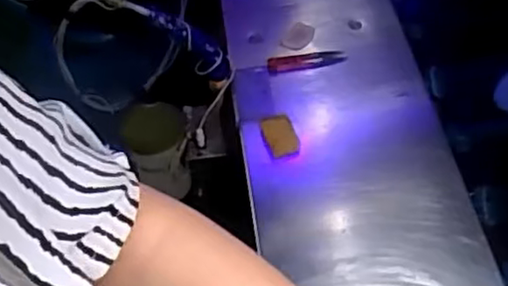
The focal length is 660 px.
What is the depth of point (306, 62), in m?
0.84
